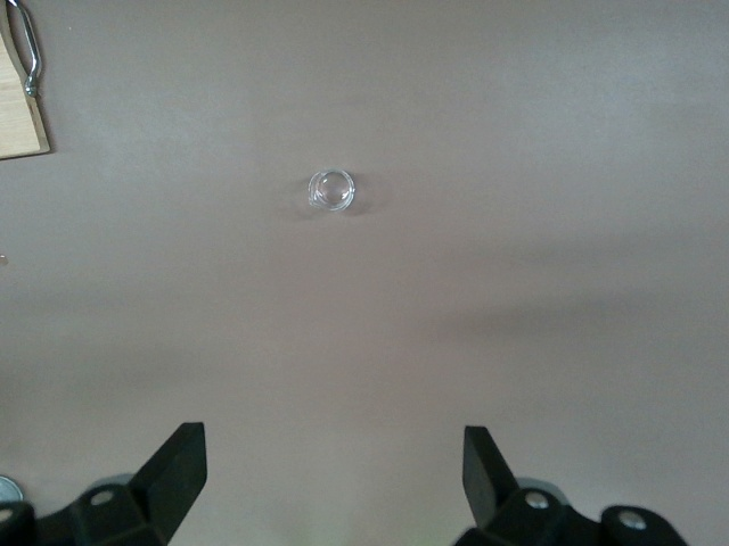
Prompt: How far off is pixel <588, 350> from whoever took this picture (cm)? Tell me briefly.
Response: In camera coordinates, pixel <588, 350> has a depth of 57.9 cm.

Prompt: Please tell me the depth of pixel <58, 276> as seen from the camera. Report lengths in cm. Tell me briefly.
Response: Pixel <58, 276> lies at roughly 54.7 cm from the camera.

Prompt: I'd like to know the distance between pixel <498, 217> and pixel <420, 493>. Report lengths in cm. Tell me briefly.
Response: Between pixel <498, 217> and pixel <420, 493>, the distance is 40.1 cm.

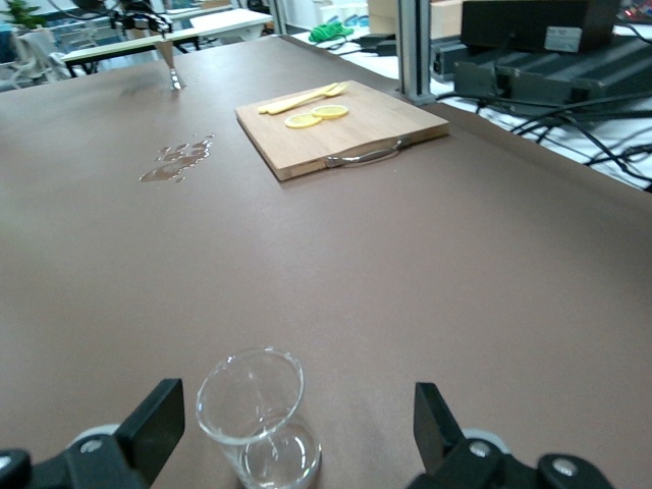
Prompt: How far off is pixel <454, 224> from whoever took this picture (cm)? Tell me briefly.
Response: In camera coordinates, pixel <454, 224> has a depth of 35.3 cm.

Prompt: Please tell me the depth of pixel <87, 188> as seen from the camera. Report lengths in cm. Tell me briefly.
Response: Pixel <87, 188> lies at roughly 55.2 cm from the camera.

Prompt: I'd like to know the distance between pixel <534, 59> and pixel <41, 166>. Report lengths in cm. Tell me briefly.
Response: Between pixel <534, 59> and pixel <41, 166>, the distance is 81.3 cm.

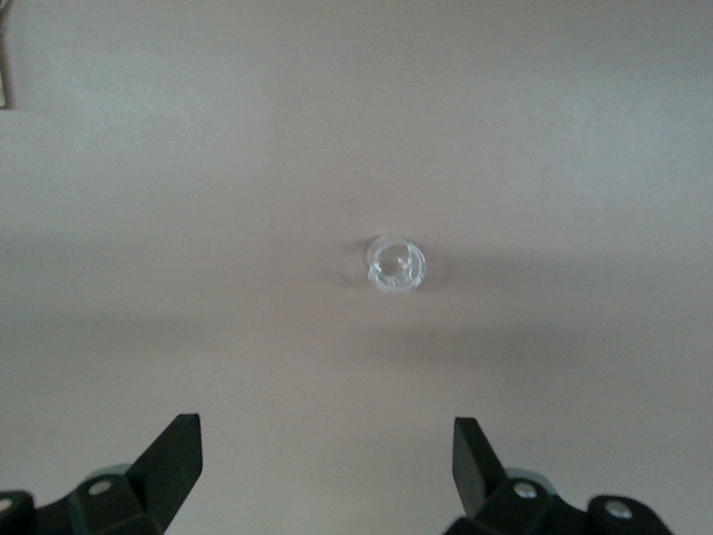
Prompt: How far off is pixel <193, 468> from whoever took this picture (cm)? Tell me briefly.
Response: In camera coordinates, pixel <193, 468> has a depth of 14.2 cm.

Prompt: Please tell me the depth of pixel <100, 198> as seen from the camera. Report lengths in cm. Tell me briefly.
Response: Pixel <100, 198> lies at roughly 41.2 cm from the camera.

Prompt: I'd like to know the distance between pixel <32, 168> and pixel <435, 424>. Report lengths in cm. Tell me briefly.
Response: Between pixel <32, 168> and pixel <435, 424>, the distance is 48.3 cm.

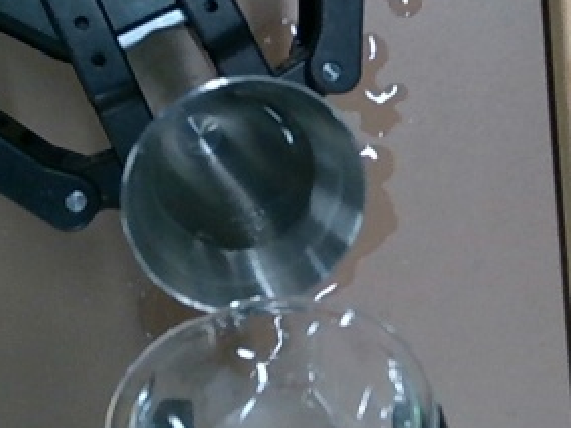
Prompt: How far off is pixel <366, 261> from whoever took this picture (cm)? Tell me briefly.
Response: In camera coordinates, pixel <366, 261> has a depth of 31.0 cm.

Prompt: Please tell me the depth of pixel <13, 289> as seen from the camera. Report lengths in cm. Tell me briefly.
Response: Pixel <13, 289> lies at roughly 31.0 cm from the camera.

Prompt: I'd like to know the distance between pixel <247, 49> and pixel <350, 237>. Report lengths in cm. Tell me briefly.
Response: Between pixel <247, 49> and pixel <350, 237>, the distance is 4.4 cm.

